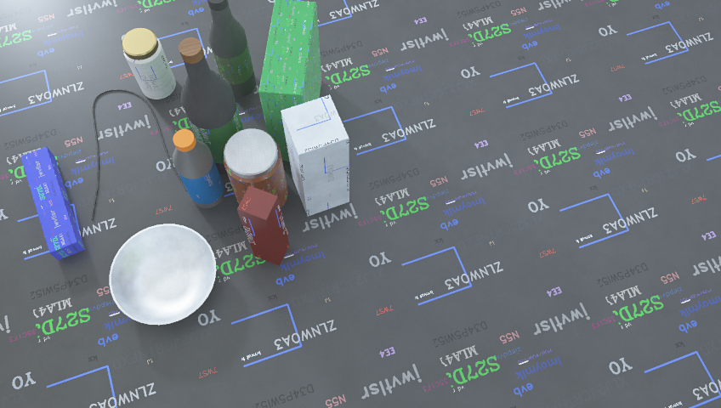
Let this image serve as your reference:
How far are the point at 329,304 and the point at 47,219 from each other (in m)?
0.468

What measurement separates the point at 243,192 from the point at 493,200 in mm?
414

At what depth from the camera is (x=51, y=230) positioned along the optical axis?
1.090 m

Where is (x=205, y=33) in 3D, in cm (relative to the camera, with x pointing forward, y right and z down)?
(129.2, -29.0, -31.9)

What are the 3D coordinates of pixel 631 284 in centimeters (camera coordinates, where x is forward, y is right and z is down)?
(110.1, 43.1, 12.8)

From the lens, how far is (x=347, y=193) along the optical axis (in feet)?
3.673

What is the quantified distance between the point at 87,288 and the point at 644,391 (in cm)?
86.9

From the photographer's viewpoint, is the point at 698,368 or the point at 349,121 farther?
the point at 349,121

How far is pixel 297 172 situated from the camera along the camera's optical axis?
3.465 feet

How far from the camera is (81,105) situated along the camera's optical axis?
1224mm

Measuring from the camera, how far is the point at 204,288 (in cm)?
107.2

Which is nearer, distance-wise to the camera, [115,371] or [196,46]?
[196,46]

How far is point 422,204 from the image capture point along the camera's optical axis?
3.785 feet

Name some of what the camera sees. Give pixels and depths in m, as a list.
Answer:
- bottle (208, 102): 0.987 m
- bowl (162, 274): 1.094 m

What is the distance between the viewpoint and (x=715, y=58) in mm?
1282

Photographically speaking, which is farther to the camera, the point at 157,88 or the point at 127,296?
the point at 157,88

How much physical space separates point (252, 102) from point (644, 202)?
2.288 ft

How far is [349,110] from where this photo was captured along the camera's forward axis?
1.226 metres
